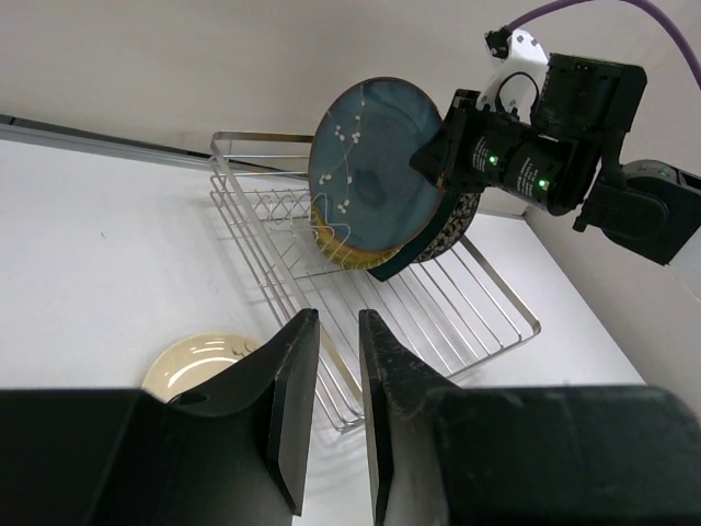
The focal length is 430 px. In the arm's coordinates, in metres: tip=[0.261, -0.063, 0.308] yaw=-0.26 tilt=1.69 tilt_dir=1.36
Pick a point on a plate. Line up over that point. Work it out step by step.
Plate: at (374, 202)
Where the gripper would land: below the picture
Offset right in the picture ≈ 0.111 m
Offset up in the picture ≈ 0.358 m
Picture right, in the arm's axes = (cos(yaw), sin(yaw)) = (cos(-0.26), sin(-0.26)) = (0.966, -0.257)
Picture up, in the arm's axes = (-sin(yaw), cos(yaw)) = (0.257, 0.966)
Move = offset right × picture right + offset up × picture up = 0.111 × (0.966, -0.257) + 0.358 × (0.257, 0.966) = (0.199, 0.317) m
Goal = tip + move = (0.261, -0.063) + (0.199, 0.317) = (0.460, 0.254) m
Length of the move = √(0.199² + 0.317²) = 0.374 m
Already lined up (within 0.02 m)? 0.374 ≥ 0.02, so no
